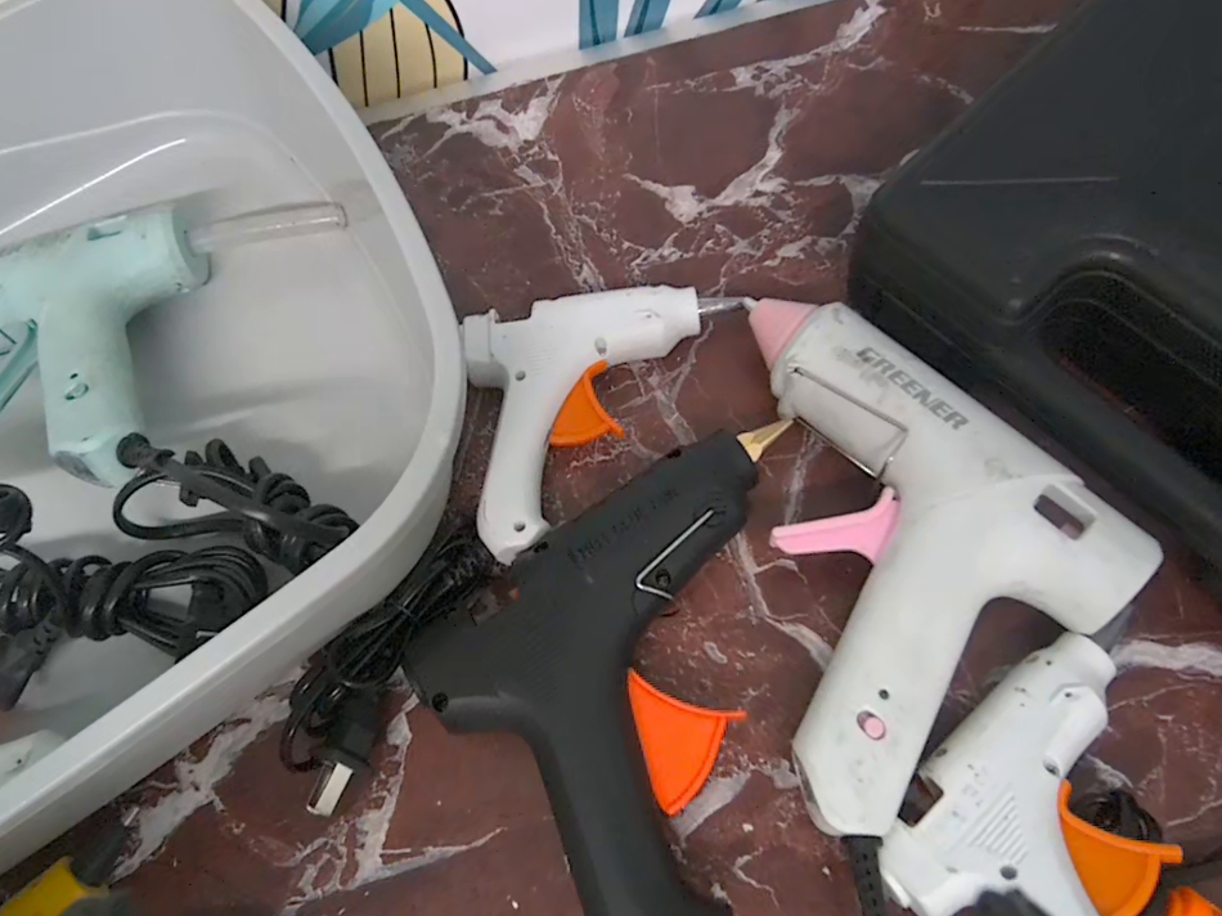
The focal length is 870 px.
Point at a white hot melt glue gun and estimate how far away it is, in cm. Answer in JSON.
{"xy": [594, 332], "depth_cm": 36.6}
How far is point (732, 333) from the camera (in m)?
0.384
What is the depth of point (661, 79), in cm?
44.8
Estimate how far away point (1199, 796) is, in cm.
29.1
